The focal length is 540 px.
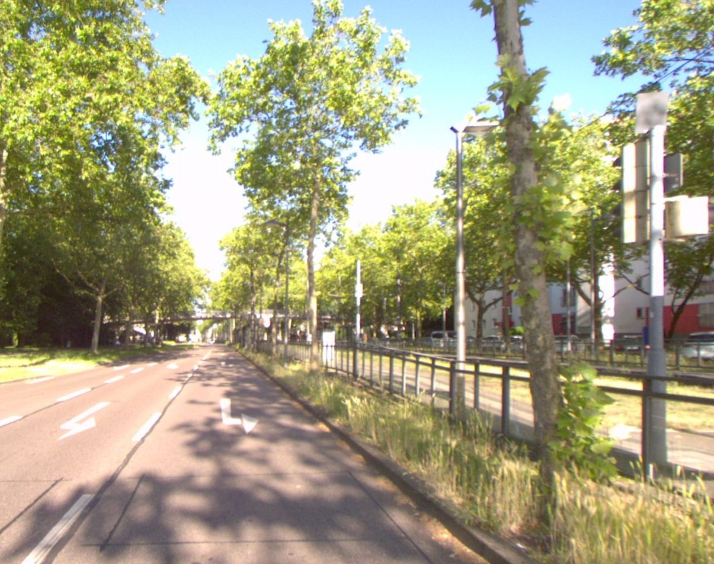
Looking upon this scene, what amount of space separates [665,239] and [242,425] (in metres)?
6.72

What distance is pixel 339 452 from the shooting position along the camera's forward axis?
753 cm

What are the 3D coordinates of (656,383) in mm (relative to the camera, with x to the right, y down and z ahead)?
(2844, 1063, 6427)

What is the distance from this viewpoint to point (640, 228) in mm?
6816

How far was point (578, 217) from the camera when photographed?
4946mm

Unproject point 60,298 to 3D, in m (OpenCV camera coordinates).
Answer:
(-34.71, 1.41, 56.66)

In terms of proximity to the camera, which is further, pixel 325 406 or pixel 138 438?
pixel 325 406

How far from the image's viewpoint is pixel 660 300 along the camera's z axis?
6559 mm

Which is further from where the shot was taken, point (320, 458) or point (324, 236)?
point (324, 236)

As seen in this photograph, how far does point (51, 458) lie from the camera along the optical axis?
21.9 ft

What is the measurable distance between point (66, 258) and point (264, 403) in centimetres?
3554

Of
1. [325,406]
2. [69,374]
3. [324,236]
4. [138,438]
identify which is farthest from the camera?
[324,236]

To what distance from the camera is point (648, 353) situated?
21.6ft

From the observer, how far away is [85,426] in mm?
9359

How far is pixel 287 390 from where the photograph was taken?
47.6 ft

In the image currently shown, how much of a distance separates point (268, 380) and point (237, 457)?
485 inches

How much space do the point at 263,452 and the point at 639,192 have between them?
5321 millimetres

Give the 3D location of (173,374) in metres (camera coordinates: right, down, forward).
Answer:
(-8.28, 4.05, 22.77)

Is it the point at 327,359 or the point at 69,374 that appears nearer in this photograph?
the point at 327,359

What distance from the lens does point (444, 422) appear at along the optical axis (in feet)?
25.8

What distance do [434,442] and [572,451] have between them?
2430 millimetres

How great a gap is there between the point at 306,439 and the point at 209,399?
6200 millimetres

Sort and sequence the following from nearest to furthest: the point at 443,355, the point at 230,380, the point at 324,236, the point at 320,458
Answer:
the point at 320,458, the point at 230,380, the point at 324,236, the point at 443,355
